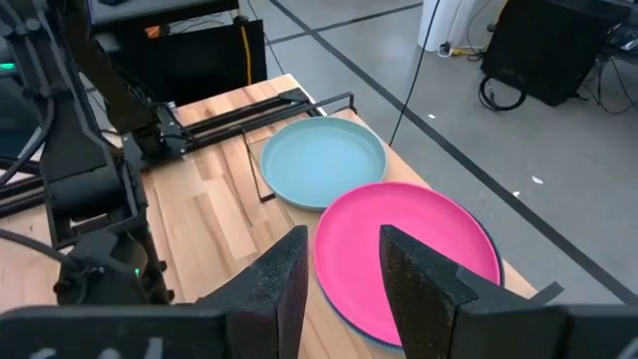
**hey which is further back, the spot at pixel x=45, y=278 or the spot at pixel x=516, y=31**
the spot at pixel x=516, y=31

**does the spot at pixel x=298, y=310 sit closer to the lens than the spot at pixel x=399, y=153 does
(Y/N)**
Y

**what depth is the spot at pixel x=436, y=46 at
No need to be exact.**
2.8 m

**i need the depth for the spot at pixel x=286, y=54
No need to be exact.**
2.8 m

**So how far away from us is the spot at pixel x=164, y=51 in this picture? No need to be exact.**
1.1 m

